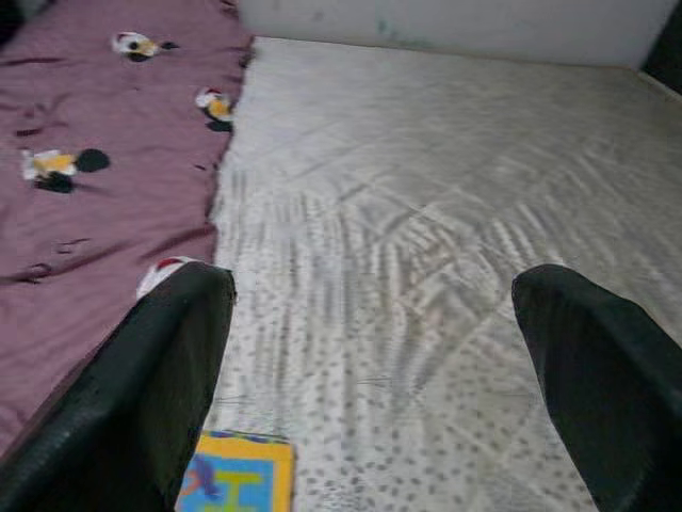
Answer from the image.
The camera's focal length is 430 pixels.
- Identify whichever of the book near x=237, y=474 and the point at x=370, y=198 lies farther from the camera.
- Of the book near x=237, y=474 and the point at x=370, y=198, the more remote from the camera is the point at x=370, y=198.
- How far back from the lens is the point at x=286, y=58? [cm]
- The point at x=286, y=58 appears at a camera distance of 107.2 centimeters.
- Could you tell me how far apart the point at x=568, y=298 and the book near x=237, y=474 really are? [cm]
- Taking depth into account, the point at x=568, y=298 and the book near x=237, y=474 are 35.1 centimeters apart.
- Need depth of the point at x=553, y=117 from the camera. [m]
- The range from the camera to the point at x=553, y=117 is 0.999 meters.
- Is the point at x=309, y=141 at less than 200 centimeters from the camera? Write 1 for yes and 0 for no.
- 1
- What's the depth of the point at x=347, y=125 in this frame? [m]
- The estimated depth of the point at x=347, y=125 from the camera is 0.853 meters.
